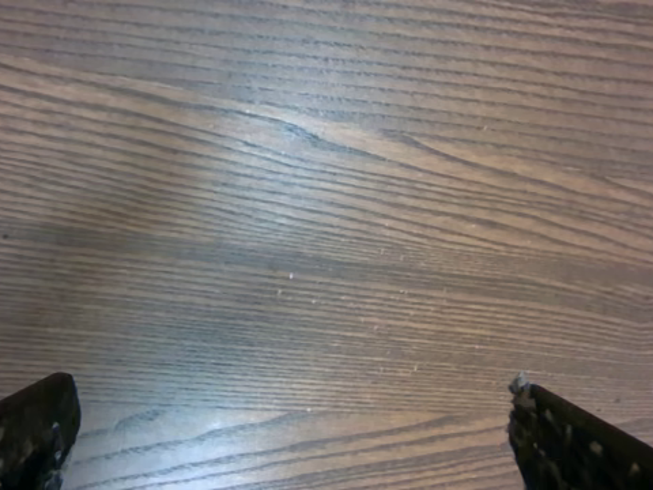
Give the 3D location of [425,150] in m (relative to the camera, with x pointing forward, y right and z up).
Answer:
(0.253, 0.055, 0.053)

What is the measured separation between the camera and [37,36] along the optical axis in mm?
192

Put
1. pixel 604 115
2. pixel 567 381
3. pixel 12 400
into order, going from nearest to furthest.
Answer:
pixel 12 400 < pixel 604 115 < pixel 567 381

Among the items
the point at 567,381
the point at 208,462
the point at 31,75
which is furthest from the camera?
the point at 567,381

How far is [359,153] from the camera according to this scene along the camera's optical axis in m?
0.243

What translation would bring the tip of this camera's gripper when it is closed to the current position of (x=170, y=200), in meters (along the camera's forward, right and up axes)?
(0.124, -0.072, 0.056)

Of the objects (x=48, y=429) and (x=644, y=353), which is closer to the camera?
(x=48, y=429)

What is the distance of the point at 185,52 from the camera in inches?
8.28

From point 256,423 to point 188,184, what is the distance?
0.457ft

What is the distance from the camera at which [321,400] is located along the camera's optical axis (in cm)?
25.9

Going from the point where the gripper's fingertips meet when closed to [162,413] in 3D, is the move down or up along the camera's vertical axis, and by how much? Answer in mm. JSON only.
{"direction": "down", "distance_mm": 57}

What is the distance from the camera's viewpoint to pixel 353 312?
0.840ft

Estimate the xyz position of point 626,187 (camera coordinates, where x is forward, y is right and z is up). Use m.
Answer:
(0.297, 0.195, 0.038)

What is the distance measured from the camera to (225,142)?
0.728 feet

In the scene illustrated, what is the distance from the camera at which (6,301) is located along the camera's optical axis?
0.204 m

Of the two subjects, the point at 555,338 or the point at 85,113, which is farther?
the point at 555,338

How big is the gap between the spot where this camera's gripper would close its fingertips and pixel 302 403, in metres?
0.171

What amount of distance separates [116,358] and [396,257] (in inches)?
6.37

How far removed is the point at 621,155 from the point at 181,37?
10.83 inches

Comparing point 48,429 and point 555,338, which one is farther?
point 555,338

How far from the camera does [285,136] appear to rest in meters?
0.230

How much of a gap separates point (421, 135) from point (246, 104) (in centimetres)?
9.8

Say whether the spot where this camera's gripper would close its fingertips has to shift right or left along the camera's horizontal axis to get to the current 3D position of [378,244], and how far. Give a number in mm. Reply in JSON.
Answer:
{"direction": "right", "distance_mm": 36}

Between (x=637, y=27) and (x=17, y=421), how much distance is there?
1.182 ft

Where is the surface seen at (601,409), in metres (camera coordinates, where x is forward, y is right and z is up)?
(0.322, 0.195, -0.116)

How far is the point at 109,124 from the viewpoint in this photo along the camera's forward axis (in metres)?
0.205

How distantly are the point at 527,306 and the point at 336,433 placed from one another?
14.5 cm
